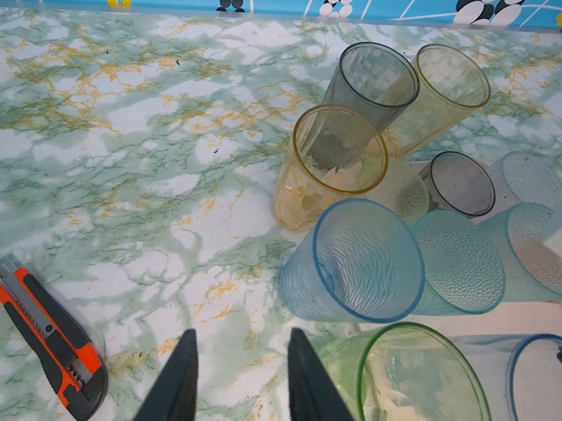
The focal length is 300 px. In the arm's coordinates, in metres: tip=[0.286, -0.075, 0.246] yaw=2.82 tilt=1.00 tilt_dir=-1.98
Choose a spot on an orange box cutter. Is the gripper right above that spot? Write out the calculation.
Orange box cutter: pixel (56, 337)
Spot straight below the gripper: (206, 353)
Gap right in the picture ≈ -0.136 m
Gap up in the picture ≈ 0.013 m
Picture right, in the arm's axes = (cos(yaw), sin(yaw)) = (cos(2.82), sin(2.82)) = (-0.949, 0.316)
Picture up, in the arm's axes = (-sin(yaw), cos(yaw)) = (-0.316, -0.949)
Move = gap right * picture right + gap up * picture up = -0.136 * (-0.949, 0.316) + 0.013 * (-0.316, -0.949) = (0.125, -0.055) m
Goal = tip + move = (0.286, -0.075) + (0.125, -0.055) = (0.411, -0.130) m
Length of the move = sqrt(0.125^2 + (-0.055)^2) = 0.137 m
Lined up (within 0.02 m)? 0.137 >= 0.02, so no
